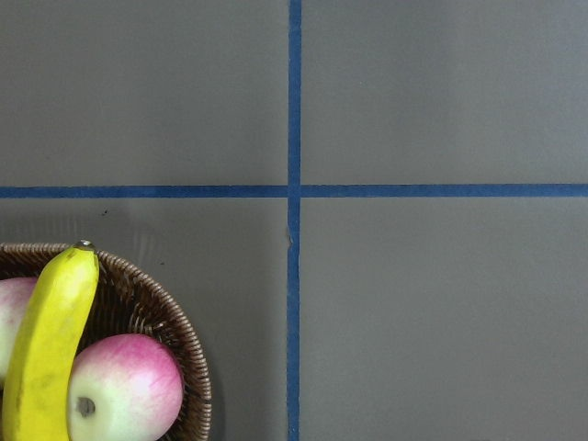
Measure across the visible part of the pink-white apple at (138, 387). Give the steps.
Real size: about 7.3 cm
Opposite edges: (69, 387), (182, 387)
Size in the image = 182 - 69 = 113 px
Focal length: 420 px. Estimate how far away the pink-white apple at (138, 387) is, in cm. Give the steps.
Distance from the camera = focal length * real size / size in the image = 420 * 7.3 / 113 = 27.1 cm
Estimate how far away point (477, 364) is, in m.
0.338
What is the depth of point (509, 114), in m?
0.333
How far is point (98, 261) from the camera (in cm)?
31.7
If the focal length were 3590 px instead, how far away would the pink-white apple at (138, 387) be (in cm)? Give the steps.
Distance from the camera = focal length * real size / size in the image = 3590 * 7.3 / 113 = 231.9 cm
